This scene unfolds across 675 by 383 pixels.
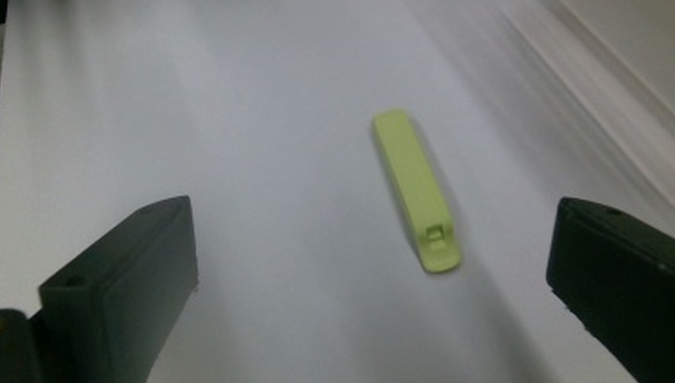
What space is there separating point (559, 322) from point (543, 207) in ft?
0.130

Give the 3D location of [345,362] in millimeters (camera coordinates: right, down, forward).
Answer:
(3, 55, 128)

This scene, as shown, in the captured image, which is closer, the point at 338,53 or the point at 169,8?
the point at 338,53

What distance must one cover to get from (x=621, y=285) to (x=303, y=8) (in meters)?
0.187

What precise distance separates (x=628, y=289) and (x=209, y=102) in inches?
6.71

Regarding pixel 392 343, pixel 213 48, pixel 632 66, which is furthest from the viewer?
pixel 213 48

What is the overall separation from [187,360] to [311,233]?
61 mm

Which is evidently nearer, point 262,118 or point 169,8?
point 262,118

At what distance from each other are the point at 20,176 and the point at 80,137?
31 millimetres

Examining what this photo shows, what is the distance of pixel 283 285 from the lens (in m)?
0.142

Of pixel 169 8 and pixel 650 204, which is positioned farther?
pixel 169 8

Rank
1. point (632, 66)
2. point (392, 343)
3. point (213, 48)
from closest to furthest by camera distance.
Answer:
point (392, 343) → point (632, 66) → point (213, 48)

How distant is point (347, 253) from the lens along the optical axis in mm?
144

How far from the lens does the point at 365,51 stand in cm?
18.6

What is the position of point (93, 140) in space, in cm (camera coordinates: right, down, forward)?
(-11.4, -2.4, 18.2)

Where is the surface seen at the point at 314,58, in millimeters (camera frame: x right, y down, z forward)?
(-11, -64, 188)

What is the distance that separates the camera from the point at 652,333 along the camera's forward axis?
0.223 feet

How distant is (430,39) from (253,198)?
11.0 cm

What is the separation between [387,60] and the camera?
181mm

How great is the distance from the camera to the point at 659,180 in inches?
5.52

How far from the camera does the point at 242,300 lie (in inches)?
5.57

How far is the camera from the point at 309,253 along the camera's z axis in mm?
146

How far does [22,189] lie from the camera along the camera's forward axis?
17.4 cm
